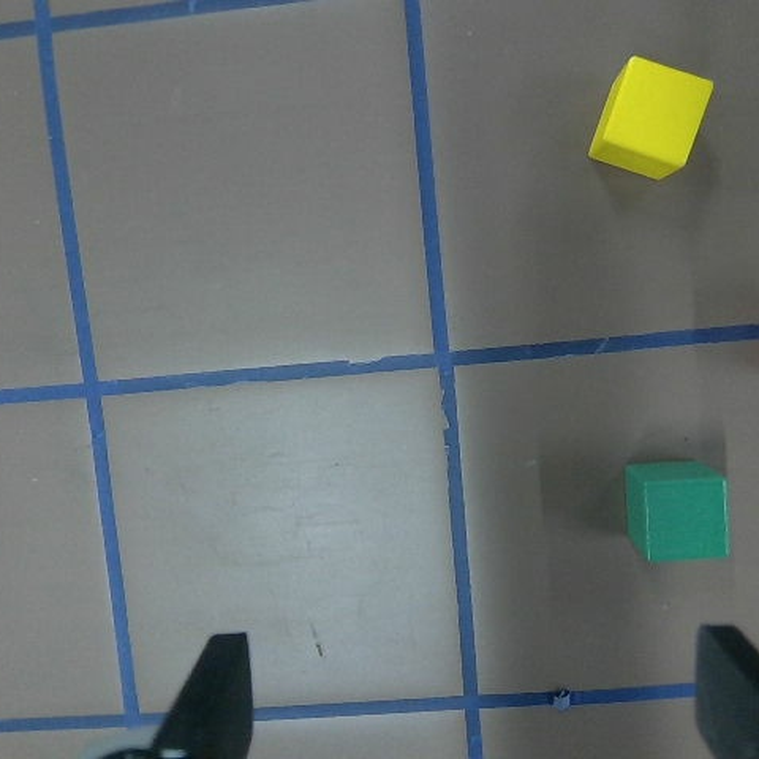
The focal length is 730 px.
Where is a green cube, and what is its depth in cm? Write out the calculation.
Pixel: (679, 506)
Edges: (628, 513), (728, 508)
Apparent size = √((728 − 628)² + (513 − 508)²) = 100 px
Physical size ≈ 6.0 cm
Distance = focal length × physical size ÷ apparent size = 730 × 6.0 ÷ 100 = 43.8 cm
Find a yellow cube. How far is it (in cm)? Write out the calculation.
Pixel: (653, 109)
Edges: (605, 103), (696, 135)
Apparent size = √((696 − 605)² + (135 − 103)²) = 96 px
Physical size ≈ 5.4 cm
Distance = focal length × physical size ÷ apparent size = 730 × 5.4 ÷ 96 = 41.1 cm
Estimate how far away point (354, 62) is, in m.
0.464
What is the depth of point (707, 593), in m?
0.490
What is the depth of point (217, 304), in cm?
48.6
